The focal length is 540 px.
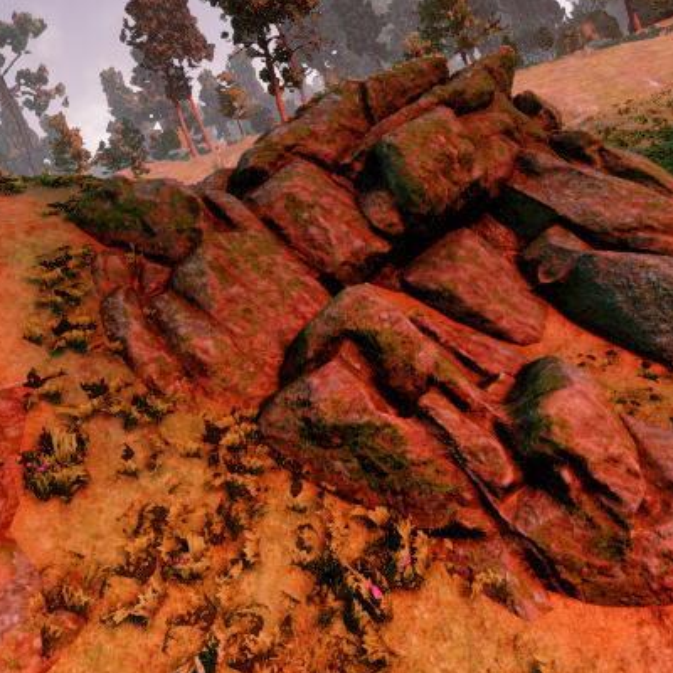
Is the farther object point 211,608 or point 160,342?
point 160,342

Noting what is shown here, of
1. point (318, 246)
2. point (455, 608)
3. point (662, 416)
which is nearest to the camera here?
point (455, 608)

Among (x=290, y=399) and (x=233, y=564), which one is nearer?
(x=233, y=564)

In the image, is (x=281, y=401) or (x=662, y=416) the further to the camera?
(x=662, y=416)

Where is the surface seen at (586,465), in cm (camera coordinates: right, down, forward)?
(226, 112, 545)

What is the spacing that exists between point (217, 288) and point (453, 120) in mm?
5021

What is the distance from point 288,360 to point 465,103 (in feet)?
20.9

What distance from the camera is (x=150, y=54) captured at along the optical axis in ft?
194

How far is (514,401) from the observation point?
639 centimetres

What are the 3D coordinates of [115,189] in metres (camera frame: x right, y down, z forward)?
(-3.44, -2.28, 7.79)

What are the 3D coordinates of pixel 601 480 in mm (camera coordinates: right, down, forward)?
(2377, 1252, 5443)

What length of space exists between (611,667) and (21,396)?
611cm

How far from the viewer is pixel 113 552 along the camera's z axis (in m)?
5.28

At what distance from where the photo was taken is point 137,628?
196 inches

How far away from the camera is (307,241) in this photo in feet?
26.9

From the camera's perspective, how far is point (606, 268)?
8.47 meters

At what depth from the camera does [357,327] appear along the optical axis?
20.9 feet

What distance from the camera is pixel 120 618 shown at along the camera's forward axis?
486 centimetres

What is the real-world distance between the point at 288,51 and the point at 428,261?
117ft

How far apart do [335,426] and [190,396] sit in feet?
6.02

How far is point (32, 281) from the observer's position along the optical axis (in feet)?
22.4

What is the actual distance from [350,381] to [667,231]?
247 inches

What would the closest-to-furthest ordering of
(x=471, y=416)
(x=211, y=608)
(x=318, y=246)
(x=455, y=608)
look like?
(x=211, y=608), (x=455, y=608), (x=471, y=416), (x=318, y=246)
